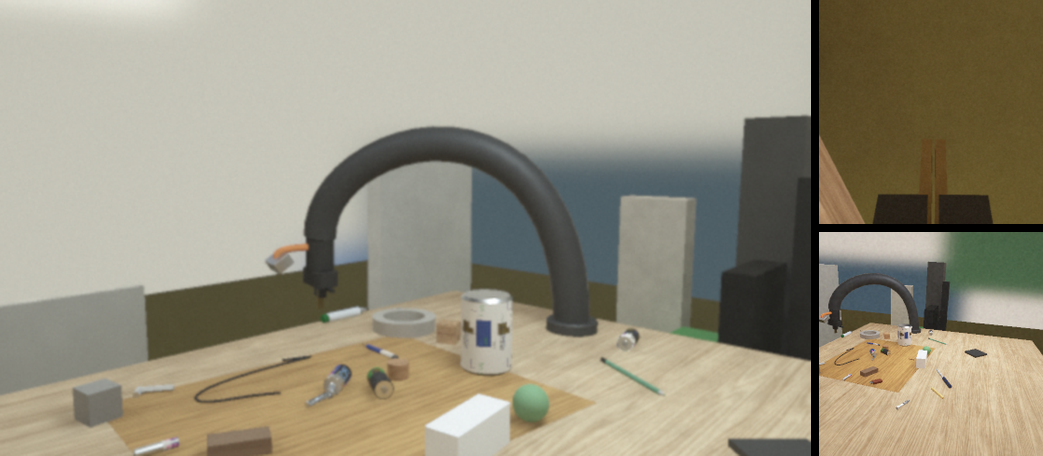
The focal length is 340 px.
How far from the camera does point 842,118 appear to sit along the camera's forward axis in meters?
1.09

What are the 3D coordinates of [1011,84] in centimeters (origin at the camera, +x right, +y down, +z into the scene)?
(24.4, -8.4, 103.1)

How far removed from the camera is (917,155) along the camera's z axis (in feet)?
3.85

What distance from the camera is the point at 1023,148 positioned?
1.17 metres

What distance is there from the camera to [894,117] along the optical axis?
1087 mm

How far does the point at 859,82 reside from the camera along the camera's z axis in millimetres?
1017

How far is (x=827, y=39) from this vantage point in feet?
3.09

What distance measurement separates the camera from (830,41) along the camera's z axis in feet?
3.10

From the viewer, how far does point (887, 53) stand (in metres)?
0.97

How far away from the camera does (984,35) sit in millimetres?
946
